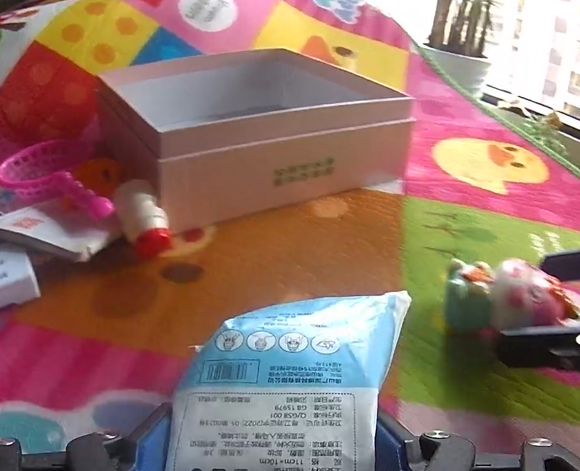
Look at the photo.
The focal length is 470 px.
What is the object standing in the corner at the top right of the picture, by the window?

It is a plant in a white pot.

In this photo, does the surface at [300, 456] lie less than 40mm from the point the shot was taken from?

No.

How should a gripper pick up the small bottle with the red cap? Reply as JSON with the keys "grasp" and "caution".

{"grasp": "close gently around the pale body", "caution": "avoid twisting the cap or bumping the things beside it"}

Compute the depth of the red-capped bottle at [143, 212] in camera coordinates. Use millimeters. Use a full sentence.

The red-capped bottle at [143, 212] appears at a camera distance of 256mm.

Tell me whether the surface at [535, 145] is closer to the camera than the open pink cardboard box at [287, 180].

No.

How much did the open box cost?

Can't tell from the photo.

